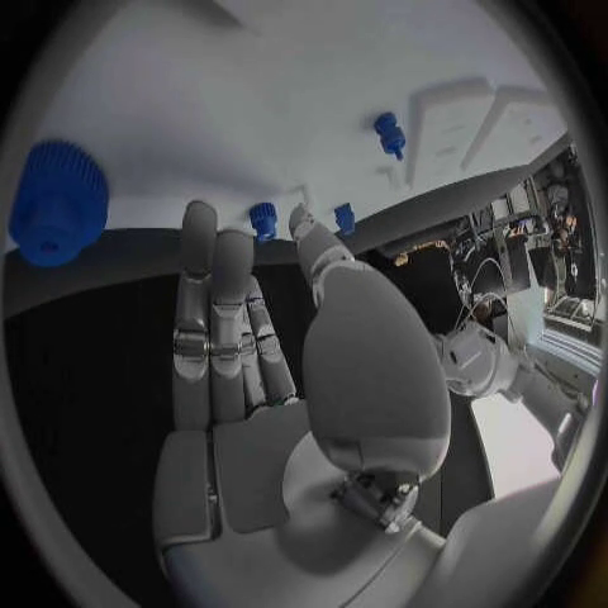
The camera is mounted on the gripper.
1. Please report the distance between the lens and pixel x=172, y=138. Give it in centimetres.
about 4.6 cm
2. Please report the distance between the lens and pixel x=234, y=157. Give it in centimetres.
about 7.3 cm
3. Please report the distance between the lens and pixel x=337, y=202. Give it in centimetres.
about 16.1 cm
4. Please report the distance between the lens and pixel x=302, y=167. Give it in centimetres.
about 9.9 cm
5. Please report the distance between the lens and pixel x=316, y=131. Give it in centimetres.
about 7.2 cm
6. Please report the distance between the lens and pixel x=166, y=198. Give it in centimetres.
about 7.4 cm
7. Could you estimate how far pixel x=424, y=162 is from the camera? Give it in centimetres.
about 9.9 cm
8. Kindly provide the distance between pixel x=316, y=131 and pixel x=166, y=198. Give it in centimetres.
about 8.8 cm
